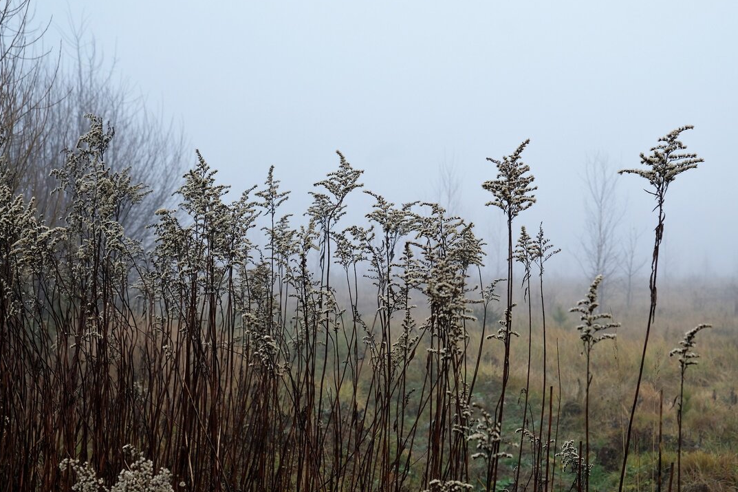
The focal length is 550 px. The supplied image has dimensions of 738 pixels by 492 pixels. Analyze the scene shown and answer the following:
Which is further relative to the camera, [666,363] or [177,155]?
[177,155]

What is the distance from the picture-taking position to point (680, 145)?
1.69m

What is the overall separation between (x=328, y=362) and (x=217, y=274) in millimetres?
10222

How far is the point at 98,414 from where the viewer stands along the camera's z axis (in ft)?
7.22

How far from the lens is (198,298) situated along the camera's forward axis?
3.03 m

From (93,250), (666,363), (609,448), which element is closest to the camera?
(93,250)

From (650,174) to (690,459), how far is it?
492 cm

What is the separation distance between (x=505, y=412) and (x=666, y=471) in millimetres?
2839

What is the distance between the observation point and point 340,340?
14.0 meters

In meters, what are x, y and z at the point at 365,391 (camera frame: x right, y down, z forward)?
(-0.06, 2.46, 9.17)

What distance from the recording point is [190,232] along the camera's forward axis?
2.48 m

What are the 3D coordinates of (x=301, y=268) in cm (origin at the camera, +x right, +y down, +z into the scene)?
(-31, 10, 250)

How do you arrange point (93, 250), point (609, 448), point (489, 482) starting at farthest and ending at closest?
1. point (609, 448)
2. point (93, 250)
3. point (489, 482)

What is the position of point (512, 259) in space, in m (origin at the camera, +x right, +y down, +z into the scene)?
(0.50, 0.05, 1.89)

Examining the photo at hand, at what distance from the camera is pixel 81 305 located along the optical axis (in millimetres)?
2524

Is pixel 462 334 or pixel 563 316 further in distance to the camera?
pixel 563 316

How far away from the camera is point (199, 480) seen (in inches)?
92.7

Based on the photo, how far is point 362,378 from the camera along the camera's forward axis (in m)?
10.4

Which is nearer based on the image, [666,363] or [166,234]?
[166,234]

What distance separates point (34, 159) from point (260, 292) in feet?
19.7

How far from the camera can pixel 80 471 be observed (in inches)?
74.2

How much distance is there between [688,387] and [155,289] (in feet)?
29.3

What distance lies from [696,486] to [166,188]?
14.1m
